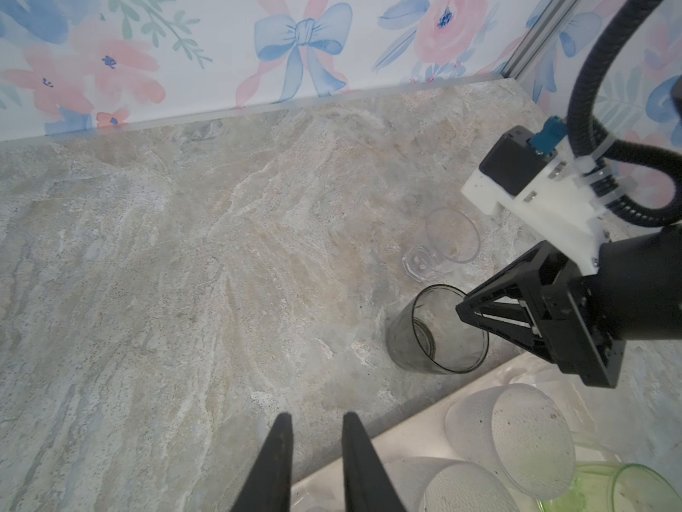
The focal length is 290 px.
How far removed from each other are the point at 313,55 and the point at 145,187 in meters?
0.297

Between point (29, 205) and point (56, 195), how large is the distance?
0.026 m

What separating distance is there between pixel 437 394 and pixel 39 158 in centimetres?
50.3

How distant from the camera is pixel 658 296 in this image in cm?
16.3

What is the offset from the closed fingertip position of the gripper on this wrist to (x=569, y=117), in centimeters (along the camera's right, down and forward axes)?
(13.0, -12.2, 7.3)

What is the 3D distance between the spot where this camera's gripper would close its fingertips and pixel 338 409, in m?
0.206

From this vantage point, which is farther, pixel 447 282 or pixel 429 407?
pixel 447 282

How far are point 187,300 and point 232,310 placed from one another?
45 millimetres

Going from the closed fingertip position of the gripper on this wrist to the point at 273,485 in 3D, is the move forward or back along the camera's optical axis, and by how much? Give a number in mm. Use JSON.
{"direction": "back", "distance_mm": 31}

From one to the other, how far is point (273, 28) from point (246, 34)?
0.118ft

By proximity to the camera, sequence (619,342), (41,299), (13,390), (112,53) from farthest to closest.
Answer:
(112,53) > (41,299) > (13,390) > (619,342)

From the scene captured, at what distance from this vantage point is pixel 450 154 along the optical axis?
487 mm

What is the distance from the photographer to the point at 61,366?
23.2 centimetres

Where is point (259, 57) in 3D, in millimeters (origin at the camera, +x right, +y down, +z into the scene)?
(-114, -255, 395)

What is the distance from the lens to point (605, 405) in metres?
0.364

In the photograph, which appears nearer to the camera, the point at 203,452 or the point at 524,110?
the point at 203,452

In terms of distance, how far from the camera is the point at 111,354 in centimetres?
24.6

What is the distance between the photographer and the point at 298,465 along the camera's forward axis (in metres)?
0.250

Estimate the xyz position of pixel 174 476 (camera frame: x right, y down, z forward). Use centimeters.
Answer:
(-13.8, 17.0, 22.3)

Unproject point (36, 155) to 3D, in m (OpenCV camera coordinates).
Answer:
(-0.344, -0.106, 0.302)

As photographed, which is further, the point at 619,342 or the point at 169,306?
the point at 169,306

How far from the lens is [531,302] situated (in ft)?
0.647

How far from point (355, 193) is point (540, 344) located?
0.857 ft

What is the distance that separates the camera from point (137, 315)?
0.265 metres

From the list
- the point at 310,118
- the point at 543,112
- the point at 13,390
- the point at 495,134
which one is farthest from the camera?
the point at 543,112

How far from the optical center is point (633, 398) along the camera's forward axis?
1.244 feet

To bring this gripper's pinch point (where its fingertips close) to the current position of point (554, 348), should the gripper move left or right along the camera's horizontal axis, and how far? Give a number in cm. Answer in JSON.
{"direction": "right", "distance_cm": 14.1}
